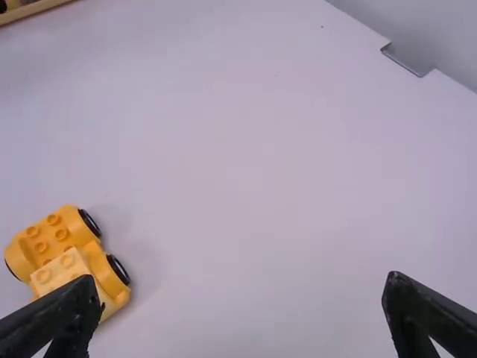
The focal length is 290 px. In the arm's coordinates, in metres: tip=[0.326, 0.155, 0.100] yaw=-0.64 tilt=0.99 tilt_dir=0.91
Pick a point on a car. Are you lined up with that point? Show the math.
Car: at (54, 237)
Going straight down, the gripper lands at: (236, 327)
Gap right in the picture ≈ -0.138 m
Gap up in the picture ≈ 0.058 m
Picture right, in the arm's axes = (cos(yaw), sin(yaw)) = (cos(-0.64), sin(-0.64)) = (0.802, -0.597)
Picture up, in the arm's axes = (-sin(yaw), cos(yaw)) = (0.597, 0.802)
Move = gap right × picture right + gap up × picture up = -0.138 × (0.802, -0.597) + 0.058 × (0.597, 0.802) = (-0.076, 0.129) m
Target = tip + move = (0.326, 0.155) + (-0.076, 0.129) = (0.250, 0.284) m
Distance to move = √((-0.076)² + 0.129²) = 0.150 m
Lined up (within 0.02 m)? 0.150 ≥ 0.02, so no
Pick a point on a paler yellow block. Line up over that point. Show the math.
Paler yellow block: at (62, 271)
Going straight down, the gripper lands at: (236, 327)
Gap right in the picture ≈ -0.117 m
Gap up in the picture ≈ 0.030 m
Picture right, in the arm's axes = (cos(yaw), sin(yaw)) = (cos(-0.64), sin(-0.64)) = (0.802, -0.597)
Picture up, in the arm's axes = (-sin(yaw), cos(yaw)) = (0.597, 0.802)
Move = gap right × picture right + gap up × picture up = -0.117 × (0.802, -0.597) + 0.030 × (0.597, 0.802) = (-0.076, 0.094) m
Target = tip + move = (0.326, 0.155) + (-0.076, 0.094) = (0.250, 0.249) m
Distance to move = √((-0.076)² + 0.094²) = 0.121 m
Lined up already (within 0.02 m)? 0.121 ≥ 0.02, so no
